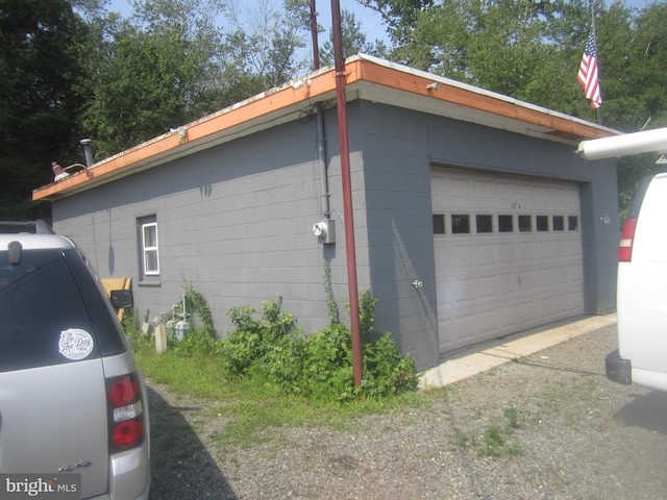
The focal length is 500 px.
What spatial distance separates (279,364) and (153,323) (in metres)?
4.42

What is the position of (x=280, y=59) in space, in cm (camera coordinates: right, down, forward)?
(-253, -916, 2425)

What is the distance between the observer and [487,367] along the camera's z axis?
253 inches

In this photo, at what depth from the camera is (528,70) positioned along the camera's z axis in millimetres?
16547

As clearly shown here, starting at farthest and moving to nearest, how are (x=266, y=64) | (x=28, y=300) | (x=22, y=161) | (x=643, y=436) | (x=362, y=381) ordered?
(x=266, y=64) > (x=22, y=161) > (x=362, y=381) > (x=643, y=436) > (x=28, y=300)

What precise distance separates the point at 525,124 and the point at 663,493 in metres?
5.62

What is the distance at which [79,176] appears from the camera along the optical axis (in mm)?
10445

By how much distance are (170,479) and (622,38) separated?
26.8 meters

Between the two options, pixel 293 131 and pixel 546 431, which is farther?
pixel 293 131

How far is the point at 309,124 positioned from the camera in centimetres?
622

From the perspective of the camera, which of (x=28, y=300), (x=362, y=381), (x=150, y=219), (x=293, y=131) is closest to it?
(x=28, y=300)

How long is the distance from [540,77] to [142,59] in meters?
13.5

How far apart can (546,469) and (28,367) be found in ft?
11.6

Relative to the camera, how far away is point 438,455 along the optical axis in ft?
13.4

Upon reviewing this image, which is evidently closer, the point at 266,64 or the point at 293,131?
the point at 293,131

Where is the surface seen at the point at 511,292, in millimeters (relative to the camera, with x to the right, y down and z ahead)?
(2856, 678, 8094)

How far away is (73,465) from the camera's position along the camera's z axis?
2.23m

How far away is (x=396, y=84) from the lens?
5457 millimetres

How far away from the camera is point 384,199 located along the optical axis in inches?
231

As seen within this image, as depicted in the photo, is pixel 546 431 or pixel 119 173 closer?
pixel 546 431

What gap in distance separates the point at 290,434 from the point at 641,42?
27701mm

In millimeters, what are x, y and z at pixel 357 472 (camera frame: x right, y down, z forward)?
(188, 1705, 3859)

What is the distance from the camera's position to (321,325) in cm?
619
